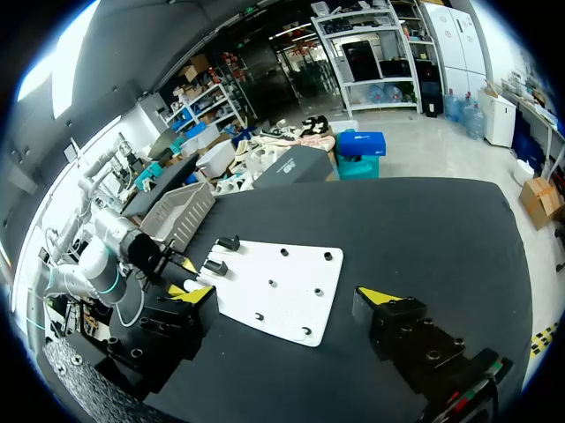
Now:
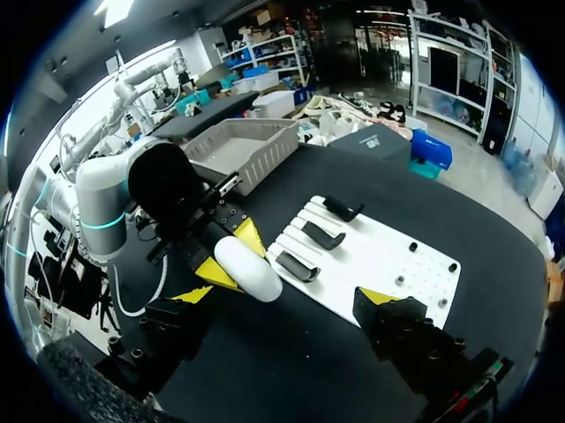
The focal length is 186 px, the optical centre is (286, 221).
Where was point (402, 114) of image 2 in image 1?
[322, 124]
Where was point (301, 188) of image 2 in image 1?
[215, 234]
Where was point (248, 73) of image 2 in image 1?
[191, 133]
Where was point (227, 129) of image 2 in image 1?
[169, 200]
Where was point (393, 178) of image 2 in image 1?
[279, 199]
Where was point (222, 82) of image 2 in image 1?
[172, 147]
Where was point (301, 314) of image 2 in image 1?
[214, 323]
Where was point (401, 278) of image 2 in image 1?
[271, 281]
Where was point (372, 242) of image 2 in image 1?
[252, 260]
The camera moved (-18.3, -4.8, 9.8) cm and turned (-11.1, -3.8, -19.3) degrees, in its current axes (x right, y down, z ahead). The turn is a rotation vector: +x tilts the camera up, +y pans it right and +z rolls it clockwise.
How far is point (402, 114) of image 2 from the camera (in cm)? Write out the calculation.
In image 1: (322, 124)
Lens distortion: too large to triangulate
Estimated depth ≈ 88.6 cm
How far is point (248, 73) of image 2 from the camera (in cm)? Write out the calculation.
In image 1: (191, 133)
Lens distortion: too large to triangulate
Estimated depth ≈ 205.1 cm
